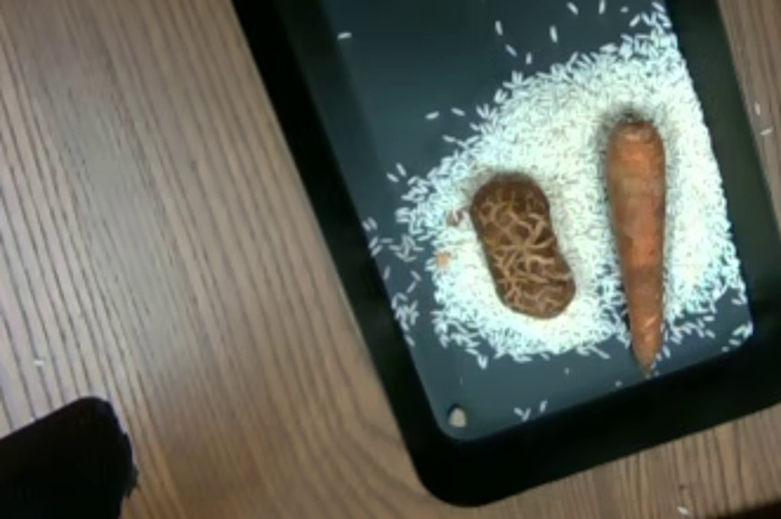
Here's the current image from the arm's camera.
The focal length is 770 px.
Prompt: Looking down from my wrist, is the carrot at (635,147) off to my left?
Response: no

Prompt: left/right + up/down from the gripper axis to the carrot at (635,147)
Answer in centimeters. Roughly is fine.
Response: 6 to the right; 7 down

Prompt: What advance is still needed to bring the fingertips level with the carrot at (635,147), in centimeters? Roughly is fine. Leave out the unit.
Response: 23

